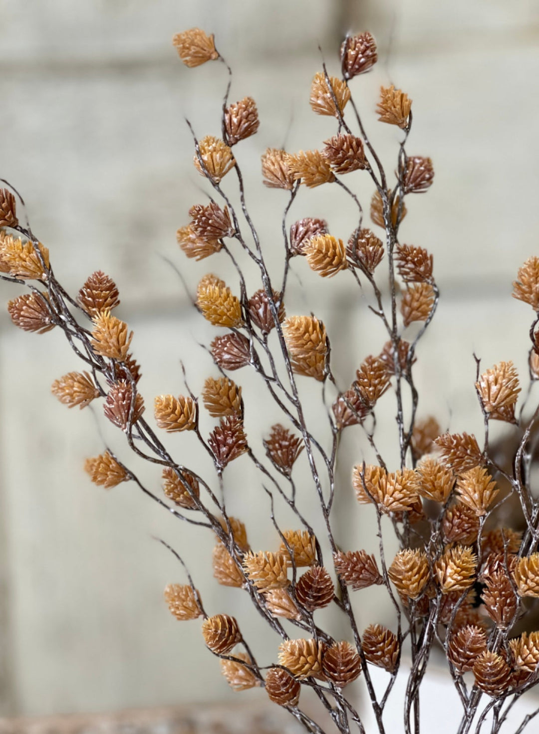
How far off is the tan seed pod located at <499, 391> from whoever took this picture? In millimeters, please.
=> 458 mm
For my lab report, what is the width of the tan seed pod located at <499, 391>? In millimeters, please.
=> 18 mm
Next: overall length of the small pine cone located at <306, 346>. In millimeters, please.
=> 27 mm
Tell me the distance from the camera to the small pine cone located at <306, 346>. In millimeters, please.
=> 447 mm
Let's figure out how wide the small pine cone located at <306, 346> is. In millimeters, please.
=> 17 mm
How far off is the tan seed pod located at <499, 391> from the small pine cone located at <306, 346>? In millimeters, please.
=> 85 mm
